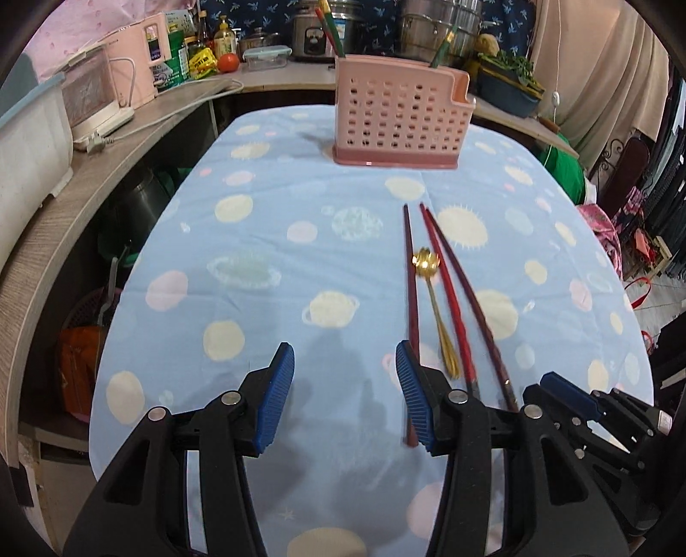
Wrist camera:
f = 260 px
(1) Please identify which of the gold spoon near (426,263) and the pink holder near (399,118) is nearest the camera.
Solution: The gold spoon
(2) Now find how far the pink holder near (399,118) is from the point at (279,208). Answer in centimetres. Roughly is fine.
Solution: Approximately 18 cm
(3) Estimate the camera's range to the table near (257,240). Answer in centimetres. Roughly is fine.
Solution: Approximately 24 cm
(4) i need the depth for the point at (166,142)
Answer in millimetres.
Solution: Approximately 469 mm
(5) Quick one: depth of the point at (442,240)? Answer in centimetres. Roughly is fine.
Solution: Approximately 26 cm
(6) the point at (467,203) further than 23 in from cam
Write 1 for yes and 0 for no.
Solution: 0
